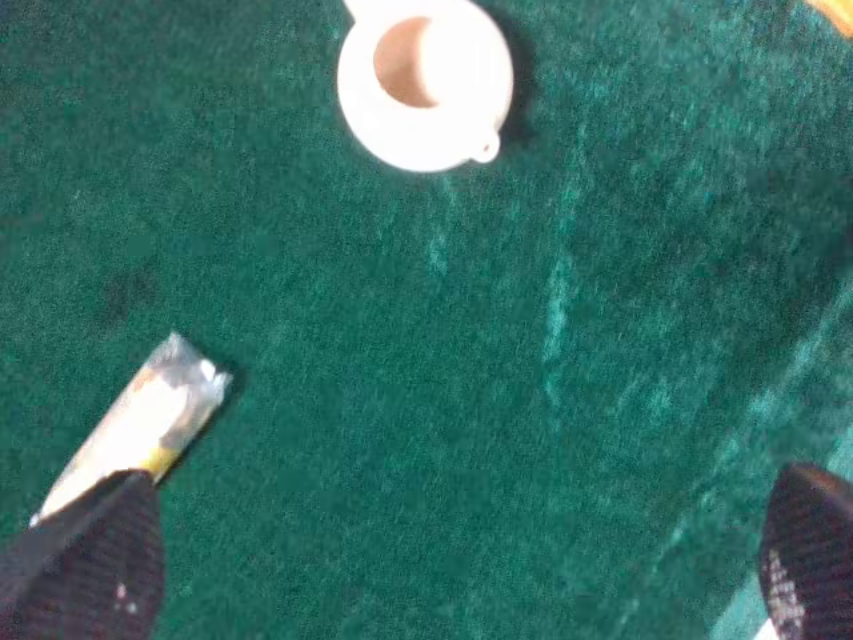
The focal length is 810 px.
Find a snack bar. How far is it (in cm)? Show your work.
Location: (132, 424)
Endpoints: (98, 424), (164, 475)
Apparent span = √((164 - 98)² + (475 - 424)²) = 83 px
Actual span ≈ 4.2 cm
Distance from the camera = focal length · actual span / apparent span = 810 · 4.2 / 83 = 41.0 cm
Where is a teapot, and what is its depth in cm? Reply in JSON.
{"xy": [424, 80], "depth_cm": 40.2}
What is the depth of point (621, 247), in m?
0.412
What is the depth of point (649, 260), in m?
0.411
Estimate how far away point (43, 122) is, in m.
0.427
